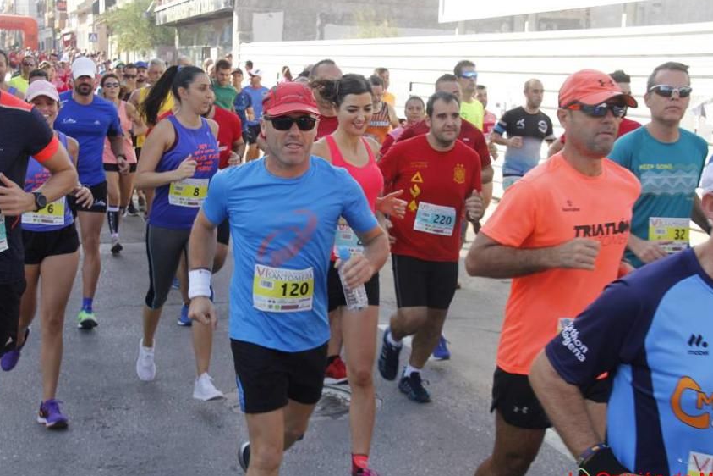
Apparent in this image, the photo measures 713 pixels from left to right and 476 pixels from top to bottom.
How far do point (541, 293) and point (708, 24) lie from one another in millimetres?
8926

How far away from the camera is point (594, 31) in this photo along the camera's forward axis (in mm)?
13336

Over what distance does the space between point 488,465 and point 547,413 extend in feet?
4.17

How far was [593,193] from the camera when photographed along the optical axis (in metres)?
3.56

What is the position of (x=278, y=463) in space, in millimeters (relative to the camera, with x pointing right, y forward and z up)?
(-310, 3555, -896)

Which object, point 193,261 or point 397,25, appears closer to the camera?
point 193,261

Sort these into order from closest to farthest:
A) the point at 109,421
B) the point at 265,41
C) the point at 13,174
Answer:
the point at 13,174
the point at 109,421
the point at 265,41

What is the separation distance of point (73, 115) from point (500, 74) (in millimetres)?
9444

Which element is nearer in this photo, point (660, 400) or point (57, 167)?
point (660, 400)

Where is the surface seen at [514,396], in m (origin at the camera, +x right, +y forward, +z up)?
(0.61, 3.48, -0.62)

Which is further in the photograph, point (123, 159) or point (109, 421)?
point (123, 159)

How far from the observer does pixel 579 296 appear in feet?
11.4

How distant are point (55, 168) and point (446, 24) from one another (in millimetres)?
29886

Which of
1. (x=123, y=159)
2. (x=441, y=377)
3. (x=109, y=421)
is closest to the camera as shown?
(x=109, y=421)

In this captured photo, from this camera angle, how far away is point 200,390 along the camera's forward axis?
18.4ft

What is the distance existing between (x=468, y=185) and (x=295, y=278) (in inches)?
93.1

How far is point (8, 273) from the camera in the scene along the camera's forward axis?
412cm

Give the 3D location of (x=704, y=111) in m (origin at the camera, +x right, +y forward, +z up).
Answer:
(4.26, 10.93, 1.55)

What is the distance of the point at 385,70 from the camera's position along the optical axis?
43.5 ft

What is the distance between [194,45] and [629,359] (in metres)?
38.5

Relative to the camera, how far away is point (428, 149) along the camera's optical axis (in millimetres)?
5718

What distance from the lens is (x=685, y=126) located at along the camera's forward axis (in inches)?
437

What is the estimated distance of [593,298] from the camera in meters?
3.49
